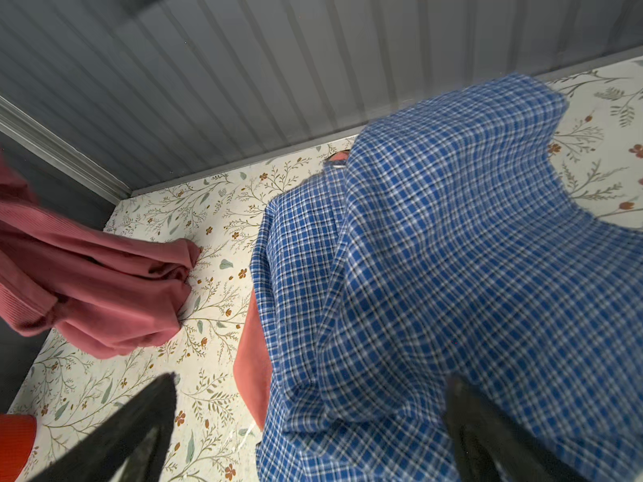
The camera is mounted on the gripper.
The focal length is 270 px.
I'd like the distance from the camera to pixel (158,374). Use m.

The depth is 0.412 m.

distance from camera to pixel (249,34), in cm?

It's about 39.9 cm away.

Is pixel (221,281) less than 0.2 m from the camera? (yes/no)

no

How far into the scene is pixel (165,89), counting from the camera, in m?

Estimated at 0.490 m.

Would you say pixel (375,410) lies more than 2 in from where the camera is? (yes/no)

yes

